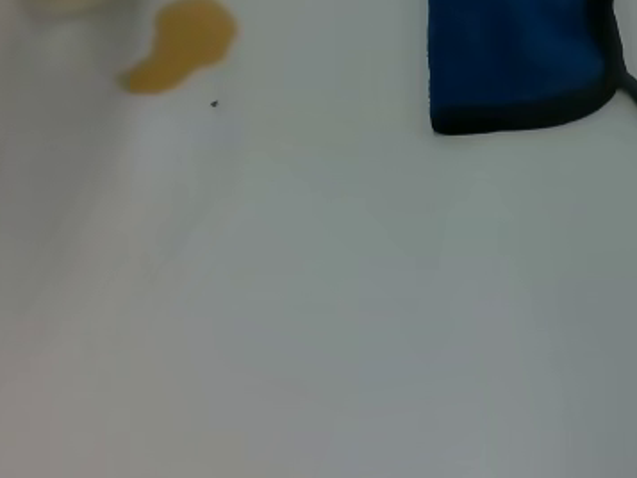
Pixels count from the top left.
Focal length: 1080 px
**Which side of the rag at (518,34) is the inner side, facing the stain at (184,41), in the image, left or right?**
left

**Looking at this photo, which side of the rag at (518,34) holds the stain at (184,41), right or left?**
left

